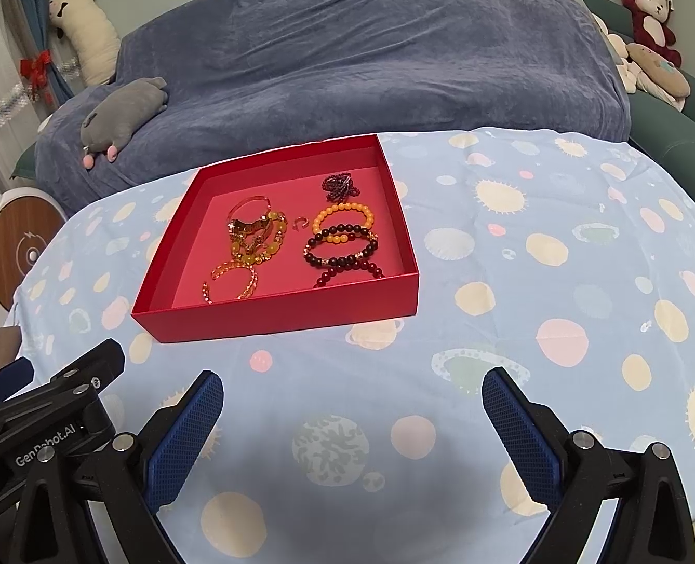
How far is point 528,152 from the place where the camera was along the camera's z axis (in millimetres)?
401

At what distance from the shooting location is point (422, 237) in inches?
12.14

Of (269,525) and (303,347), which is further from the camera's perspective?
(303,347)

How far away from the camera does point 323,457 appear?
0.191 metres

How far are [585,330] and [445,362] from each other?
129 millimetres

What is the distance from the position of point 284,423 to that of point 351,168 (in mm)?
320

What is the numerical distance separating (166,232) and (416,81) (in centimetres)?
82.0

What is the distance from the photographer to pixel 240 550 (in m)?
0.149

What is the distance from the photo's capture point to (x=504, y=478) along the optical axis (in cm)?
16.0

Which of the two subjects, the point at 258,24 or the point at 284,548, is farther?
the point at 258,24

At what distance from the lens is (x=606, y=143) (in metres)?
0.415

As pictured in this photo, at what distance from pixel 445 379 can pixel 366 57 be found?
1138mm

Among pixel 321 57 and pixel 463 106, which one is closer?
pixel 463 106

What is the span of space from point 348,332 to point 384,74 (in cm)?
91.2

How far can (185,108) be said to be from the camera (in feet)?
3.244

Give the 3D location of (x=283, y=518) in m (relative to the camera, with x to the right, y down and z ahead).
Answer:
(-0.042, 0.153, 0.164)

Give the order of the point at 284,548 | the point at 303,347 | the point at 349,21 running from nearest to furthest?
the point at 284,548 → the point at 303,347 → the point at 349,21

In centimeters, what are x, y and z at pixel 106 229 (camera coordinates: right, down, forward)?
(-41.8, -9.2, 43.8)

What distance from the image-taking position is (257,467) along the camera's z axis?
0.189 metres

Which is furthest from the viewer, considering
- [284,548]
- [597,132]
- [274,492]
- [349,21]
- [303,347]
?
[349,21]

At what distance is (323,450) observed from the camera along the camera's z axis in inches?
7.62

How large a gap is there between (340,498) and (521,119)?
101.9 cm

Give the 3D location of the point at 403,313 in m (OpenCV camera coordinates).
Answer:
(0.044, 0.025, 0.249)
